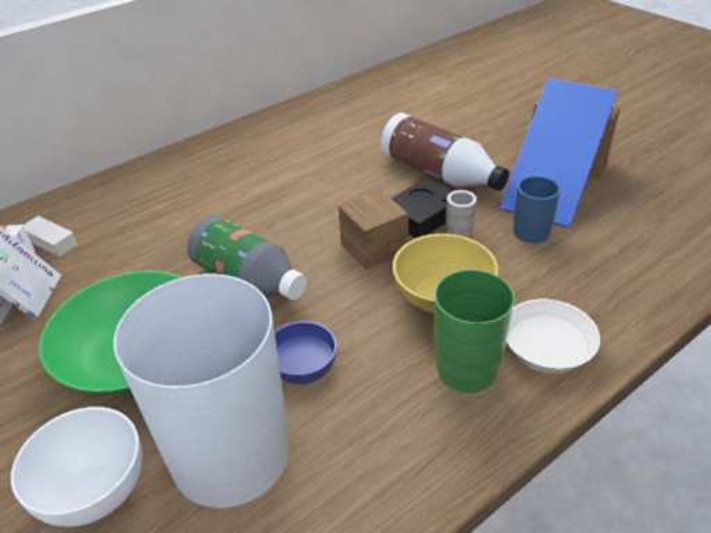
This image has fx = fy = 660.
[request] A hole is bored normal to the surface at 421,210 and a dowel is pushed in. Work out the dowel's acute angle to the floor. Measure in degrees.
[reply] 89
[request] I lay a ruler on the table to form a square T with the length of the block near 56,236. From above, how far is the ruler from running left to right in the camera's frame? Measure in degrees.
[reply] 55
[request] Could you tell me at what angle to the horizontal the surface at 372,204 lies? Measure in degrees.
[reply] 0
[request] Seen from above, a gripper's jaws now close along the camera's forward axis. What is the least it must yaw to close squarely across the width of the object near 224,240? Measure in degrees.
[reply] 38
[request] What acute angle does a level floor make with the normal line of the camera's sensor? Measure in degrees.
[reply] 41
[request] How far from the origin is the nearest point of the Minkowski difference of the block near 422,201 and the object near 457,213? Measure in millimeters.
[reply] 7
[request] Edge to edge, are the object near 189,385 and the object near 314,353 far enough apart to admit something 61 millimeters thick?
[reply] no
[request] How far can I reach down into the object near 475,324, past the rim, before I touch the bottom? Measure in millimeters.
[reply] 97
